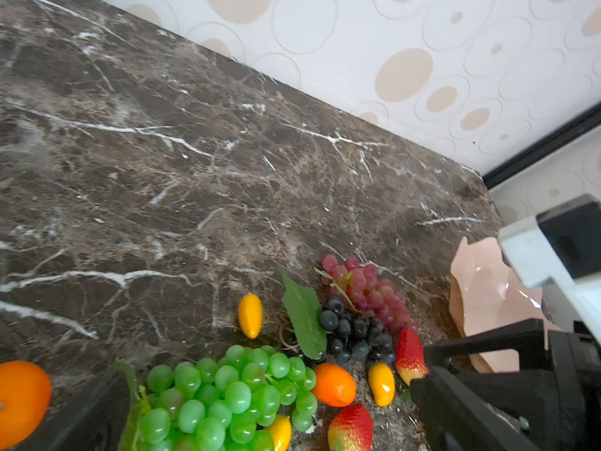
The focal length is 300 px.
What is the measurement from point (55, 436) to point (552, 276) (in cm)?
21.2

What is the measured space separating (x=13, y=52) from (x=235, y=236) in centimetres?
29.9

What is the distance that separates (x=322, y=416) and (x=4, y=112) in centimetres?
41.0

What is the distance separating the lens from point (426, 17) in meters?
0.502

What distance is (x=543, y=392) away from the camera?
0.165 meters

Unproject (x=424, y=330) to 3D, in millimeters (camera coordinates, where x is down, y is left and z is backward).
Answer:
(135, -168, -438)

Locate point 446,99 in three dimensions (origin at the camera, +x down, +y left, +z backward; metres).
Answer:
(-0.244, -0.297, -0.645)

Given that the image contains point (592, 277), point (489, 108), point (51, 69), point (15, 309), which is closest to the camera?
point (592, 277)

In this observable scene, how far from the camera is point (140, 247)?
0.275 m

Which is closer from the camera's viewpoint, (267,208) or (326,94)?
(267,208)

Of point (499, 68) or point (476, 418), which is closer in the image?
point (476, 418)

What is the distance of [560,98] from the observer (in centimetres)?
67.8

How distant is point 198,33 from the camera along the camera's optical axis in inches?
18.10

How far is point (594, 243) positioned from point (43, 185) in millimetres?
385

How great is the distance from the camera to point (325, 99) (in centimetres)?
58.4

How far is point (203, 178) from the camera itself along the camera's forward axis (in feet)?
1.144

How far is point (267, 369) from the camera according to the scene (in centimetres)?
25.4

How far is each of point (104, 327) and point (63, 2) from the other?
39.1cm

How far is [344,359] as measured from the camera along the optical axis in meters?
0.336

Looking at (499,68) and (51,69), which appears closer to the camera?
(51,69)

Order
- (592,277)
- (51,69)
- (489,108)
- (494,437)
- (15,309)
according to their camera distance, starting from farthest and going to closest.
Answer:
1. (489,108)
2. (51,69)
3. (15,309)
4. (592,277)
5. (494,437)

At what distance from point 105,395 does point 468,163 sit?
2.954 ft

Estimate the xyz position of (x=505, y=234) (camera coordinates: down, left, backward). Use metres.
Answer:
(0.004, -0.112, -0.178)
